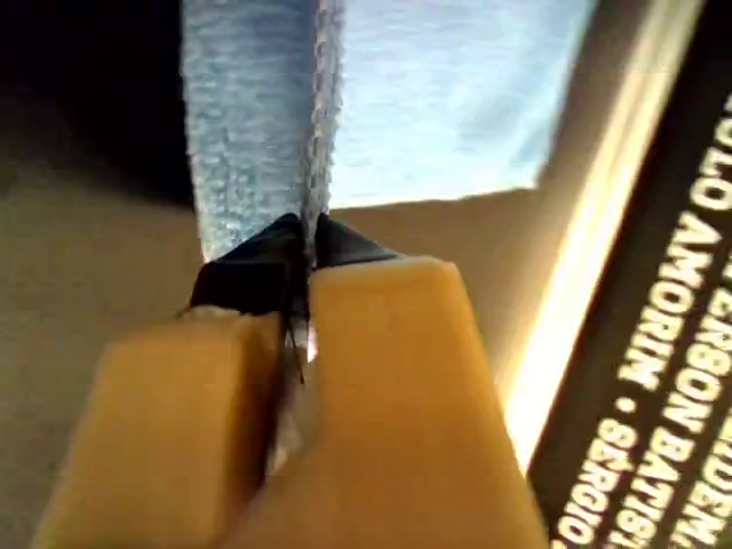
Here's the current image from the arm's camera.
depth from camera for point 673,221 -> around 46.3 centimetres
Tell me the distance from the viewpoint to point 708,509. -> around 46.8 centimetres
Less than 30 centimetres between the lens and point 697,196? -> no
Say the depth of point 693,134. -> around 44.7 centimetres
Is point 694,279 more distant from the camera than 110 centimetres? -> no
